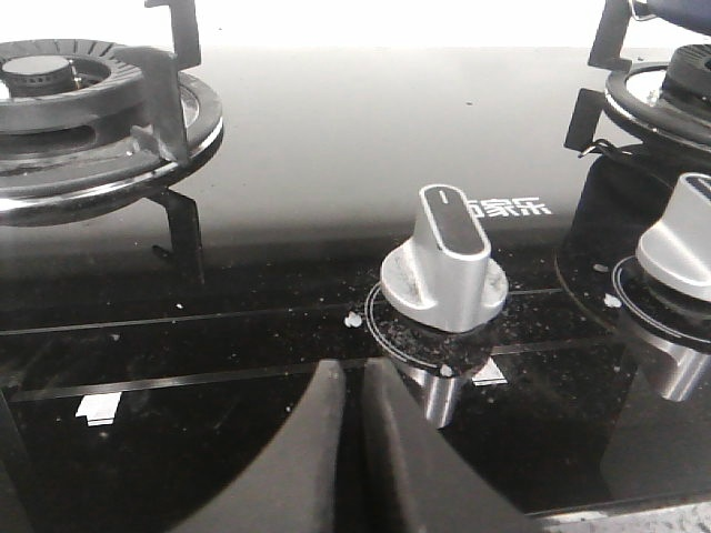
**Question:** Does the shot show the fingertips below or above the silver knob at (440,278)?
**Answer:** below

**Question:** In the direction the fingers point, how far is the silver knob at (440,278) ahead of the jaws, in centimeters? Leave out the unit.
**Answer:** 5.8

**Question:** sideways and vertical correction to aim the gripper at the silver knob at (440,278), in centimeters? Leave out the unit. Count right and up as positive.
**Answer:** [2.8, 0.2]

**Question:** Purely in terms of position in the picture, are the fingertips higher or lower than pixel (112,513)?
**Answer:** higher

